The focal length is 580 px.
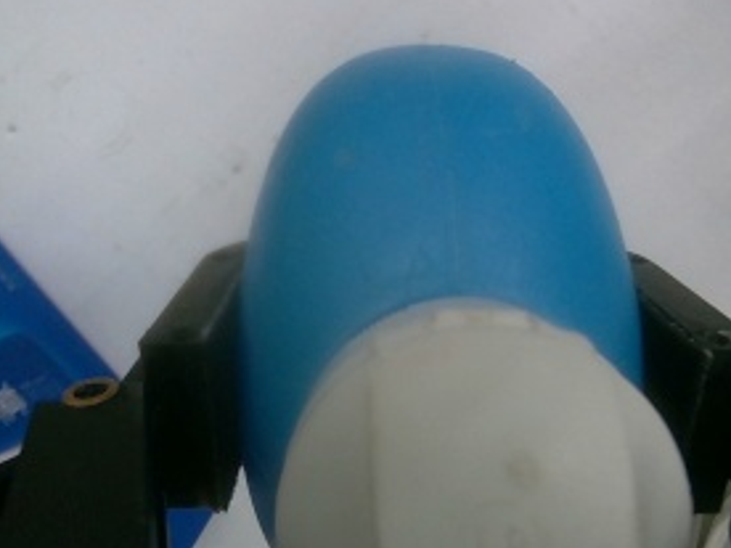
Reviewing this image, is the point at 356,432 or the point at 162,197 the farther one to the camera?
the point at 162,197

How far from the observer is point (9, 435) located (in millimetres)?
272

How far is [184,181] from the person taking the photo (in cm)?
36.6

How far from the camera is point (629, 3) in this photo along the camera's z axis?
344mm

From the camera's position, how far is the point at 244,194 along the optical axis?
0.36 m

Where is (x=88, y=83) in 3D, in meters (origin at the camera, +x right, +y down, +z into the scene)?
(-0.177, -0.122, 0.363)

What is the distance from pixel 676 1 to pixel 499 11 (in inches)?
4.23

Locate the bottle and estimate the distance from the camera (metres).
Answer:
(440,250), 0.076 metres

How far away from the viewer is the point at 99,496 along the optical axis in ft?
0.19

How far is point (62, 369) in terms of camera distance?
33.8cm

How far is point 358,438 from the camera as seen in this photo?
5.7cm

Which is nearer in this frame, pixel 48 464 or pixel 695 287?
pixel 48 464

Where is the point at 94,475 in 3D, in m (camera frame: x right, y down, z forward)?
(-0.029, 0.021, 0.061)

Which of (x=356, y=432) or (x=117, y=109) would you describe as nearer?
(x=356, y=432)

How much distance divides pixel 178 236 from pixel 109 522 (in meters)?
0.33

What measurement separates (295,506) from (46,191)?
377 millimetres

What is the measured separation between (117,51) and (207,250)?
5.43 inches

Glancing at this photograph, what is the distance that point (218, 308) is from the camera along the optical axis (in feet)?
0.28
